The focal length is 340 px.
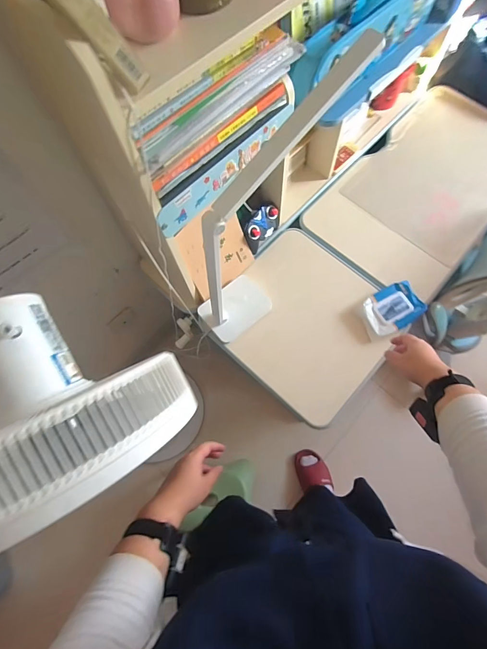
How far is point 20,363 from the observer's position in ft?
1.418

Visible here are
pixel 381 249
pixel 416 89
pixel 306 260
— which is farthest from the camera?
pixel 416 89

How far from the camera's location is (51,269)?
0.768m

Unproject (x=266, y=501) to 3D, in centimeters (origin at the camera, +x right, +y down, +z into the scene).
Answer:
(9.1, 65.2, 124.9)

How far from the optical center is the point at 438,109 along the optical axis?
114.0 centimetres

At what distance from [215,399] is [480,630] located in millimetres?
1173

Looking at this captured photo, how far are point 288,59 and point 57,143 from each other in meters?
0.413

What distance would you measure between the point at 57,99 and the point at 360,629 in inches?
29.64

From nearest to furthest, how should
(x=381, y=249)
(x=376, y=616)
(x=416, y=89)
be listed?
(x=376, y=616)
(x=381, y=249)
(x=416, y=89)

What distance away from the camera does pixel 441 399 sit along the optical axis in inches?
18.00

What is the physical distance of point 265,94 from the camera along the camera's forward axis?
1.824ft

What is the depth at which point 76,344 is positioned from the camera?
3.158 feet

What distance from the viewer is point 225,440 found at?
1317 millimetres

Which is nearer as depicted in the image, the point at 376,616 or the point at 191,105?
the point at 376,616

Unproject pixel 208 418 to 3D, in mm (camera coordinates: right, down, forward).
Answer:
(-130, 366, 1333)

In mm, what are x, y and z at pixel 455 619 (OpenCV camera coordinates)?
(131, 182, 202)

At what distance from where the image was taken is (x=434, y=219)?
103.4cm

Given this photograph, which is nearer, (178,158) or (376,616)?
(376,616)

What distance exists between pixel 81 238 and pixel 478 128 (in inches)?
51.87

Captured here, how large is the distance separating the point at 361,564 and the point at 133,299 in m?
0.978

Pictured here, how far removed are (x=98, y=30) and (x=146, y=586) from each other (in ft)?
1.923

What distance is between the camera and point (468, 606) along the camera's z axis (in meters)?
0.204

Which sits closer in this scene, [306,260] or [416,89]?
[306,260]
